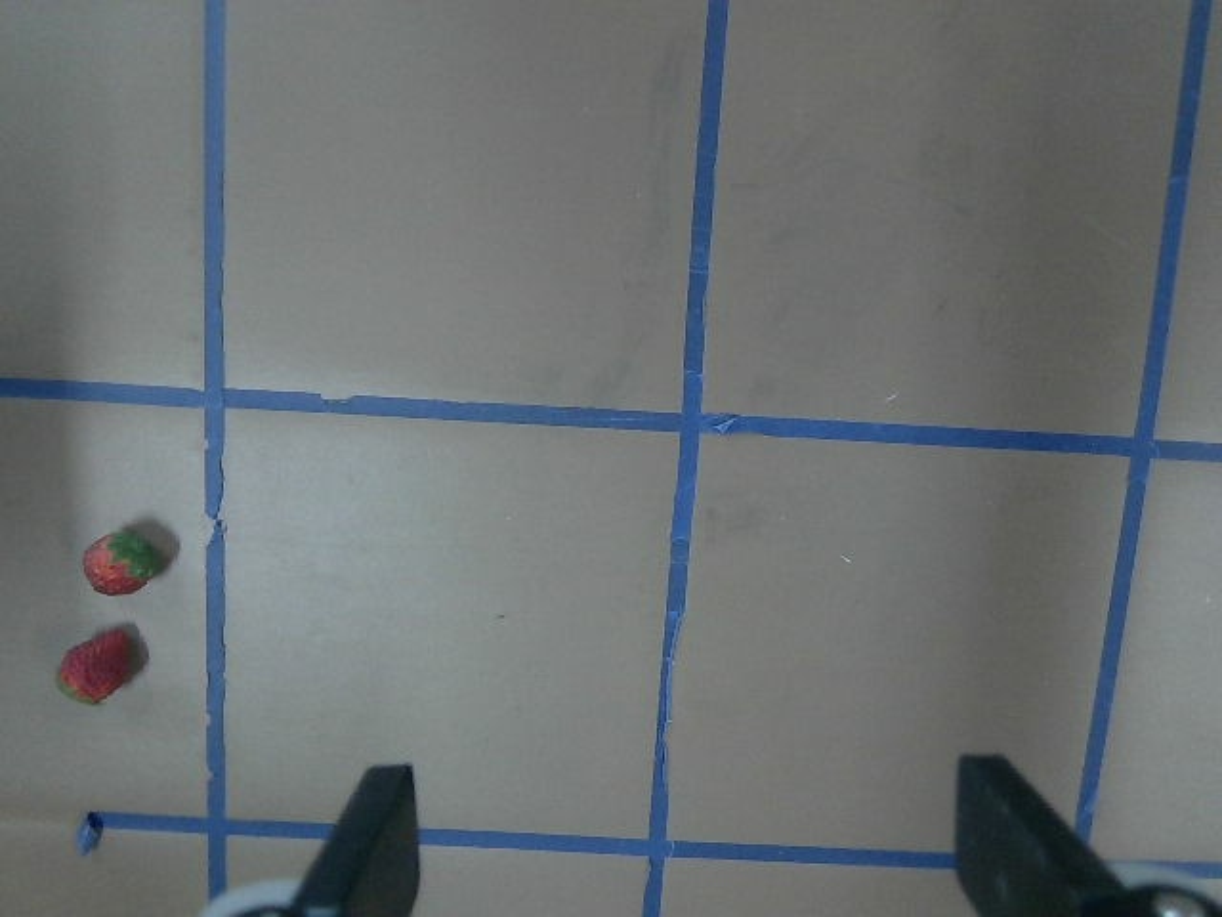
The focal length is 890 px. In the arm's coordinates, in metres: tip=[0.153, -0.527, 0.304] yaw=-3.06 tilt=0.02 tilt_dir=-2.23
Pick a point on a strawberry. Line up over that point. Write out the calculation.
Strawberry: at (121, 562)
Where the gripper would land: (633, 521)
Offset right in the image ≈ -0.255 m
Offset up in the image ≈ -0.010 m
Image right, in the arm's axes = (cos(yaw), sin(yaw)) = (cos(-3.06), sin(-3.06)) = (-0.997, -0.082)
Image up, in the arm's axes = (-sin(yaw), cos(yaw)) = (0.082, -0.997)
Move = offset right * image right + offset up * image up = -0.255 * (-0.997, -0.082) + (-0.010) * (0.082, -0.997) = (0.253, 0.031) m
Goal = tip + move = (0.153, -0.527) + (0.253, 0.031) = (0.406, -0.496) m
Distance to move = sqrt(0.253^2 + 0.031^2) = 0.255 m
Lined up before moving (within 0.02 m)? 0.255 >= 0.02, so no
